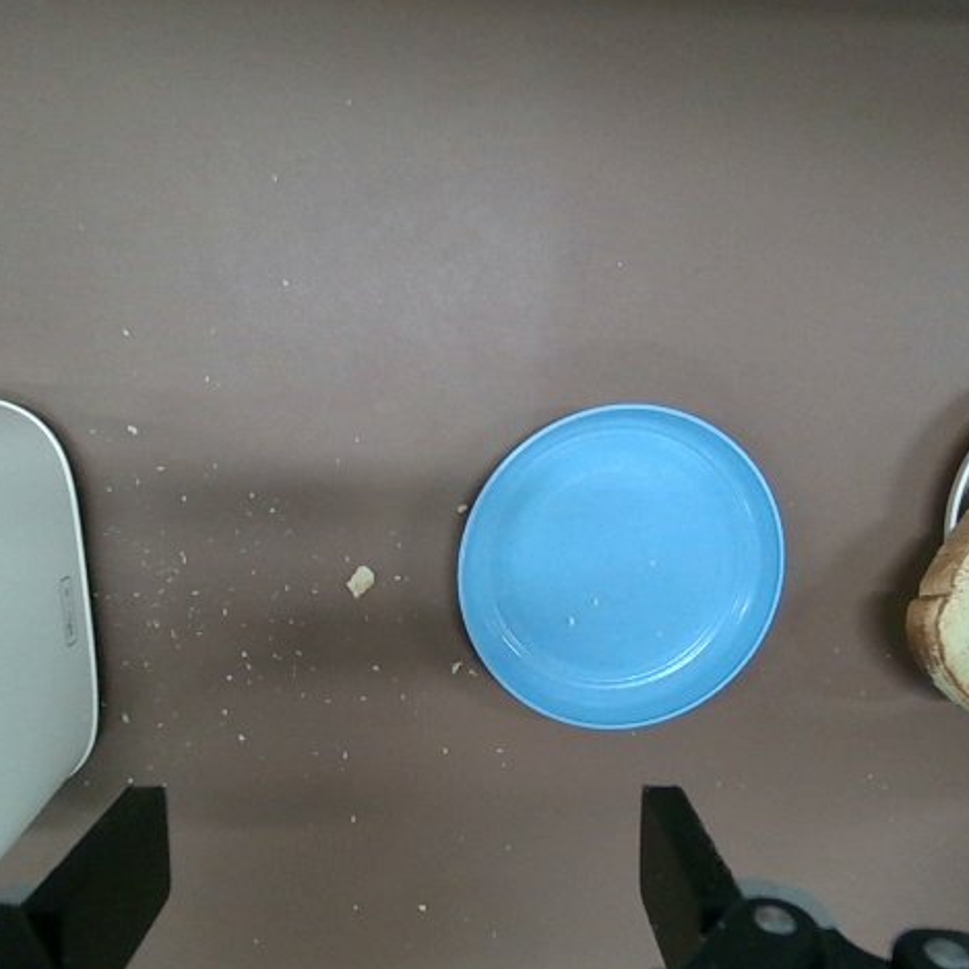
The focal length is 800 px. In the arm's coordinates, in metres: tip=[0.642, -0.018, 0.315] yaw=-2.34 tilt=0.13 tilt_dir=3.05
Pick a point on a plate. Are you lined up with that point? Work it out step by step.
Plate: at (622, 548)
Going straight down, the gripper lands at: (396, 506)
Offset right in the image: about 0.136 m
Offset up in the image: about -0.030 m
Image right, in the arm's axes = (cos(yaw), sin(yaw)) = (cos(-2.34), sin(-2.34)) = (-0.696, -0.718)
Image up, in the arm's axes = (-sin(yaw), cos(yaw)) = (0.718, -0.696)
Move = offset right * image right + offset up * image up = 0.136 * (-0.696, -0.718) + (-0.030) * (0.718, -0.696) = (-0.116, -0.077) m
New position = tip + move = (0.642, -0.018) + (-0.116, -0.077) = (0.526, -0.095) m
Length of the move = sqrt((-0.116)^2 + (-0.077)^2) = 0.139 m
Lined up (within 0.02 m)? 0.139 >= 0.02, so no
